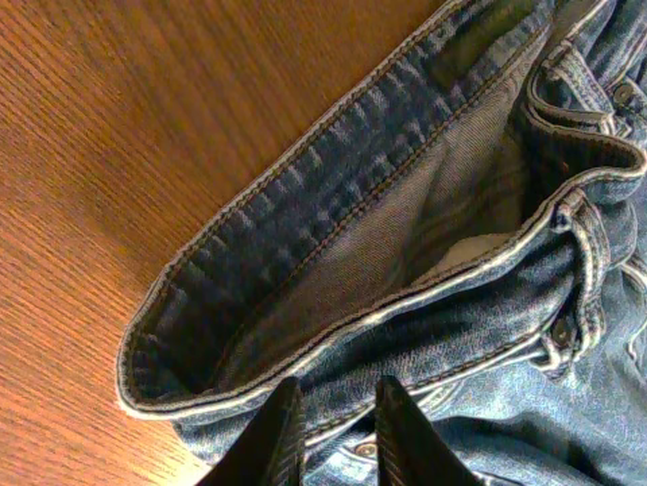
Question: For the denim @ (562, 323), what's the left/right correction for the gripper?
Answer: Right by 7.3 cm.

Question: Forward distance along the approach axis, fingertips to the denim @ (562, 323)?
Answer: 4.6 cm.

